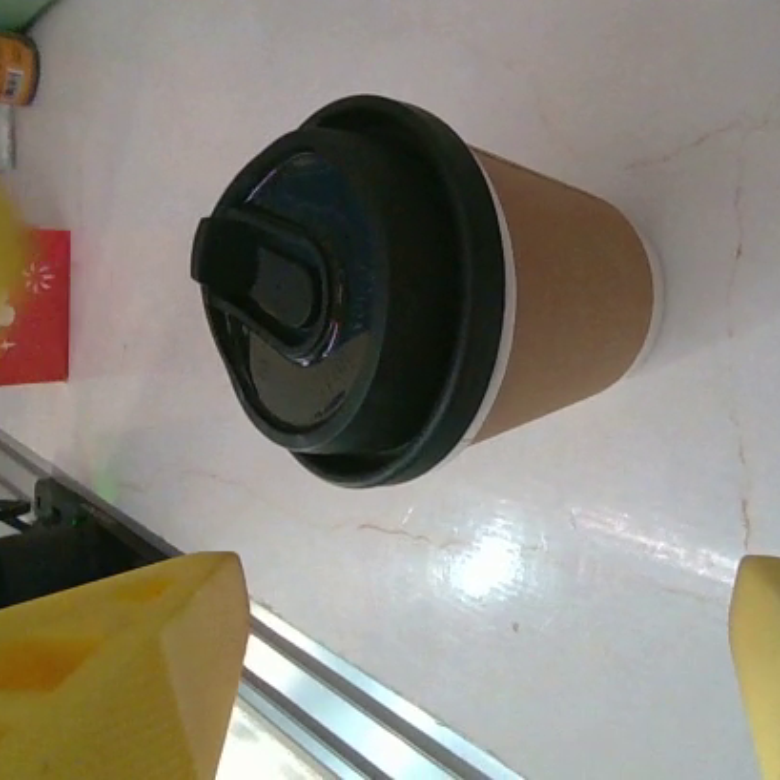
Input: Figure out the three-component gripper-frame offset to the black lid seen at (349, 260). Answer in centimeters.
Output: Estimate: 2.8 centimeters to the left, 1.6 centimeters up and 6.9 centimeters forward.
